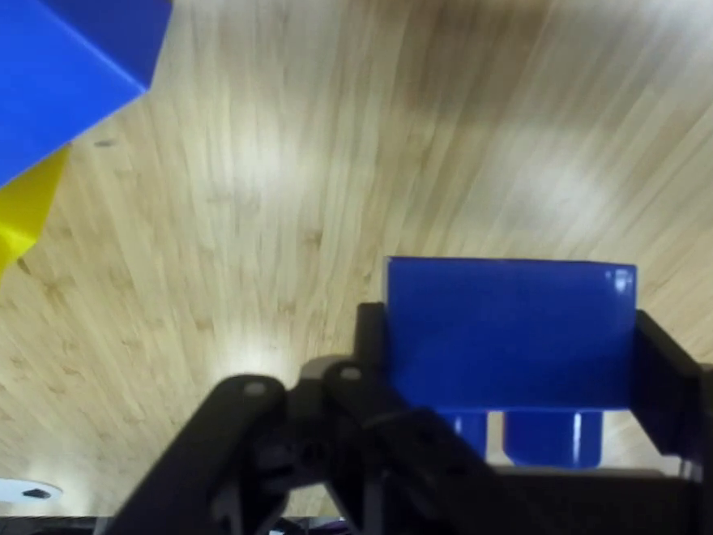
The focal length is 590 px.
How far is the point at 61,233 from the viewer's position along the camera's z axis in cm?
22.9

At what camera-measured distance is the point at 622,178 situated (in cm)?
20.0

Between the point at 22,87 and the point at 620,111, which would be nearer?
the point at 22,87

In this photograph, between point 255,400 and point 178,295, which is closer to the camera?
point 255,400

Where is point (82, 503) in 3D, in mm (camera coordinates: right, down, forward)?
(-277, 240, 627)

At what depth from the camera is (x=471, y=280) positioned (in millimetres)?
136

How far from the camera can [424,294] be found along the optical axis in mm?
135

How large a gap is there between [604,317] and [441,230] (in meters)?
0.096

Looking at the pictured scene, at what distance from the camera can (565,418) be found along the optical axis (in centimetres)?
14.1

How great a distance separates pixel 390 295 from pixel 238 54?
78 mm

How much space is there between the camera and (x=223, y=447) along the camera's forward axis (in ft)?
0.323

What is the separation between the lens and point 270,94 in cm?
17.1

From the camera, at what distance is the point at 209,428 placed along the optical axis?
0.104m

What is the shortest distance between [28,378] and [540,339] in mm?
313

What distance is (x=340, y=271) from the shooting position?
0.249m

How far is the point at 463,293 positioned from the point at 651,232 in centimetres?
12.9

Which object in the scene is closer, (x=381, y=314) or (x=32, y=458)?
(x=381, y=314)

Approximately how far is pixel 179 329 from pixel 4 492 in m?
0.429

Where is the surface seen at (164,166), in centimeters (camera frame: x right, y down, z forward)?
(-6.1, -3.3, 19.7)

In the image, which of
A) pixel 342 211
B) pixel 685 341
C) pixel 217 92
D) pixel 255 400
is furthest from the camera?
pixel 685 341

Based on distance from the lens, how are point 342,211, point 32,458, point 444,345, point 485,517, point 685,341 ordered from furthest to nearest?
point 32,458
point 685,341
point 342,211
point 444,345
point 485,517

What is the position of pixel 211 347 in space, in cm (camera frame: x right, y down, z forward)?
(-7.4, 4.1, 31.1)

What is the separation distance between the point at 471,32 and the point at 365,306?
0.077 meters
